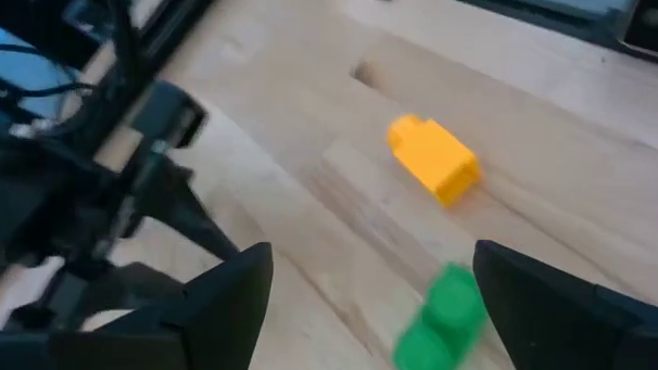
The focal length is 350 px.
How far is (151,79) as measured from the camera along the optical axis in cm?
43.5

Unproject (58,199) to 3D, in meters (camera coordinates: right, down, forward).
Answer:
(-0.137, 0.007, 0.180)

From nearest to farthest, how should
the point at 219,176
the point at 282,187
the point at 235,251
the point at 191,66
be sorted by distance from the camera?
the point at 235,251 < the point at 282,187 < the point at 219,176 < the point at 191,66

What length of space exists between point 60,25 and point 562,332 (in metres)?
0.848

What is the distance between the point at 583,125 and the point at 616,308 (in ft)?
0.569

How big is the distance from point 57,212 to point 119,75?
0.981 feet

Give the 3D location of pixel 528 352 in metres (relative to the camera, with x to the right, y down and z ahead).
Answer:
(0.047, 0.039, 0.080)

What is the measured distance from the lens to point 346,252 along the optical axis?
0.240m

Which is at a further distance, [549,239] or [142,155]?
[142,155]

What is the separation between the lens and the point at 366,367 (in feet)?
0.684

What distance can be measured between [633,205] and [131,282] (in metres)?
0.275

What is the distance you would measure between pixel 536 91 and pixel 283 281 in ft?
0.693

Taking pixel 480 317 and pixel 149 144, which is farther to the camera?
pixel 149 144

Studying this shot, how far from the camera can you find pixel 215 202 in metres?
0.317

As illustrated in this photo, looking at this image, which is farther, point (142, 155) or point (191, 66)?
point (191, 66)

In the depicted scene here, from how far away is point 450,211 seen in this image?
21.7 cm

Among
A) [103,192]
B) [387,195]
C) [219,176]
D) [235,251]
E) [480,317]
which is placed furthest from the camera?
[219,176]

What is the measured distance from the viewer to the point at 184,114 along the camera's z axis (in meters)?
0.211

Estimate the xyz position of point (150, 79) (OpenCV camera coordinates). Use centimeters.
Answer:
(-21.8, -12.8, 43.5)

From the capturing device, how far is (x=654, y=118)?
0.595 ft

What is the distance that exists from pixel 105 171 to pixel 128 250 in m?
0.181

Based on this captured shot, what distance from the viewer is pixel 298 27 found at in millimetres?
343

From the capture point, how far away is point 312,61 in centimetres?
31.9
